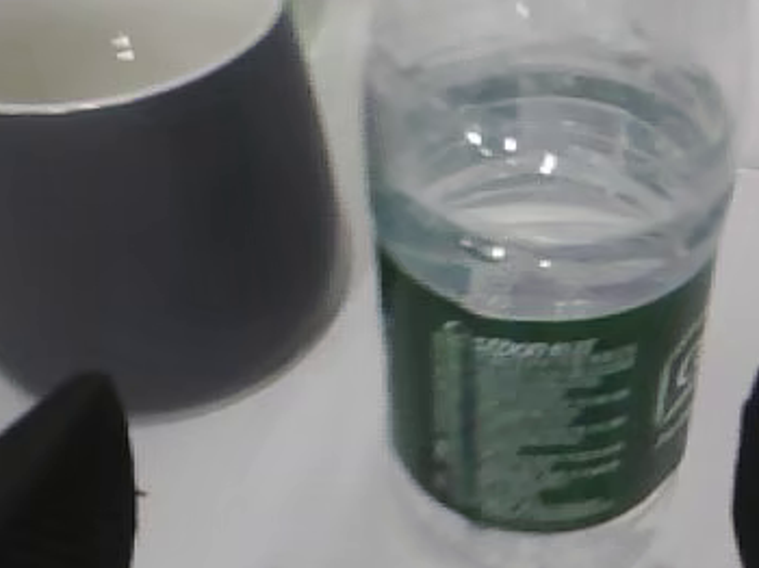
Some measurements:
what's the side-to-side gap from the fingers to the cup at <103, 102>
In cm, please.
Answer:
5.9 cm to the left
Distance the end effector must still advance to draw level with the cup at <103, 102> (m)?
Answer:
0.085 m
